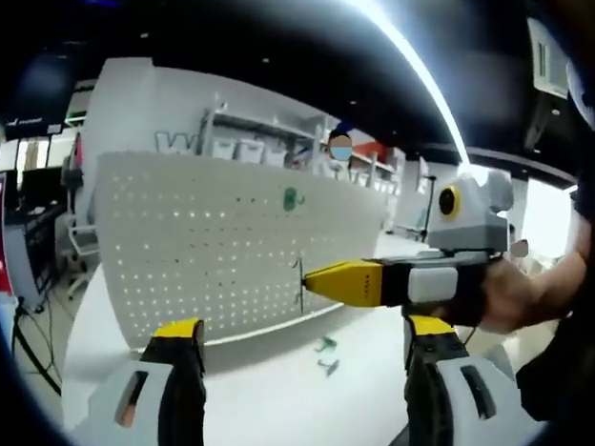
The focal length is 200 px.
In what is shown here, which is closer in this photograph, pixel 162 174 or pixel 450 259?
pixel 450 259

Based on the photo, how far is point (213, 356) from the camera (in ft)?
1.05

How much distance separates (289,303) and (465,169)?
579.4 cm

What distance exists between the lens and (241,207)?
33.5 cm

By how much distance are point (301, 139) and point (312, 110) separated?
0.77m

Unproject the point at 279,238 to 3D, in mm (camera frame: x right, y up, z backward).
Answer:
(-35, -31, -399)

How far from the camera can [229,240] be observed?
33.6 cm

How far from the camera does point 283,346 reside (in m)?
0.40

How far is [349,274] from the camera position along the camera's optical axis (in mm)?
113

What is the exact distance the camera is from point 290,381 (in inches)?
11.74

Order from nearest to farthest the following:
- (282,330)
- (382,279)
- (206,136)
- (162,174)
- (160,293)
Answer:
(382,279) → (162,174) → (160,293) → (282,330) → (206,136)

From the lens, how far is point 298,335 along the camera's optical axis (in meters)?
0.44

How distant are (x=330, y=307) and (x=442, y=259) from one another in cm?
51.3

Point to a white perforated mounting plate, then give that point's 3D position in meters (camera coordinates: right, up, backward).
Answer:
(213,250), at (-0.143, -0.046, -0.321)

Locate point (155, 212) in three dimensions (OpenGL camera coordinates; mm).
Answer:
(-212, 16, -250)

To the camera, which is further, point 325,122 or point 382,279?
point 325,122

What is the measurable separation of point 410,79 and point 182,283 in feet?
10.56

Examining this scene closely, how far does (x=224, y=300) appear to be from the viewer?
35.5 cm
